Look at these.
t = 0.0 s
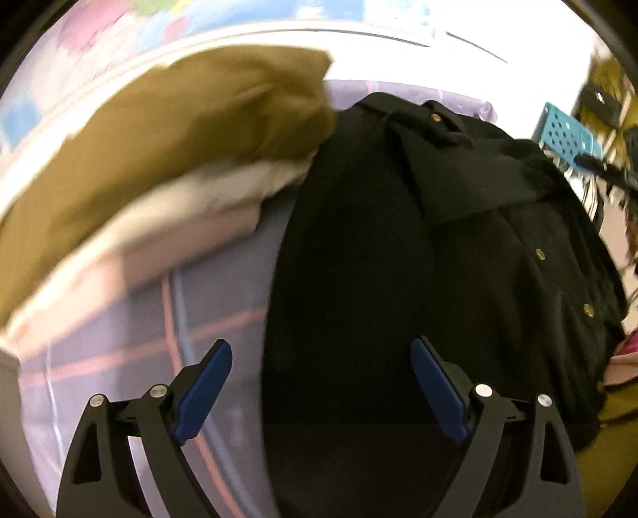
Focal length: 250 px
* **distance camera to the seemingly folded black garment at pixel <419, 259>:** 15 centimeters
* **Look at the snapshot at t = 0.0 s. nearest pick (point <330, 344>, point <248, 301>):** point <330, 344>
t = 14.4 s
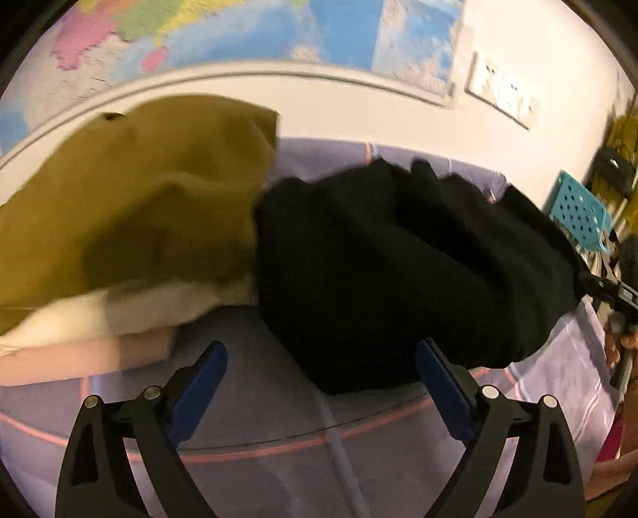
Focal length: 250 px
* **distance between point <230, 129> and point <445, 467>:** 24 centimeters
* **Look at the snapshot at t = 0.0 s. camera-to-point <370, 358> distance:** 12 centimeters
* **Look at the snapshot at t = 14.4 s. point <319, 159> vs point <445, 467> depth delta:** 21 centimeters
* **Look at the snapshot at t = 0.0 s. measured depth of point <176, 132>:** 11 centimeters
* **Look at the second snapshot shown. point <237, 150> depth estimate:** 12 centimeters
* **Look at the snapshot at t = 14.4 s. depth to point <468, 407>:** 6 centimeters
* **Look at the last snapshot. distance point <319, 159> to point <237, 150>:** 22 centimeters
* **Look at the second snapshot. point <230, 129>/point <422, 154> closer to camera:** point <230, 129>
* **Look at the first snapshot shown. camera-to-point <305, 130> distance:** 16 centimeters
